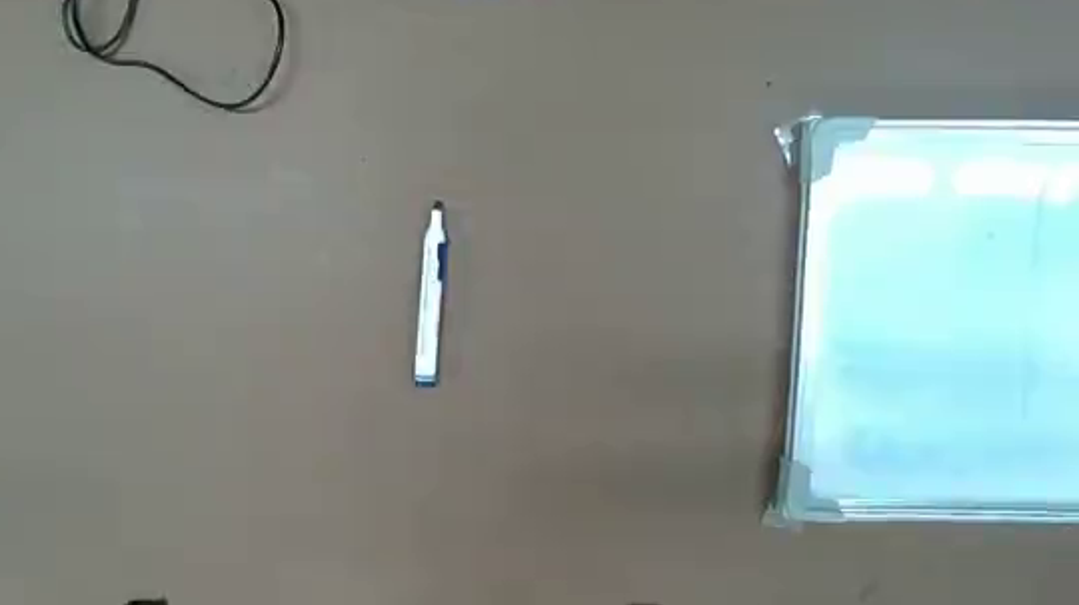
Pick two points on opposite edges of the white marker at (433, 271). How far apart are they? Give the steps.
Actual size ≈ 13.4 cm
Edge pixels: (425, 384), (439, 203)
Size in the image = √((439 − 425)² + (384 − 203)²) = 182 px
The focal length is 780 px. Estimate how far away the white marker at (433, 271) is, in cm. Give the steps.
Distance from the camera = focal length × actual size / size in the image = 780 × 13.4 / 182 = 57.4 cm
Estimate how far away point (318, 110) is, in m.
0.57
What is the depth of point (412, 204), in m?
0.58
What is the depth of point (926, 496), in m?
0.58
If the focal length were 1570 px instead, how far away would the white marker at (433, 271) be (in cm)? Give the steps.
Distance from the camera = focal length × actual size / size in the image = 1570 × 13.4 / 182 = 115.6 cm
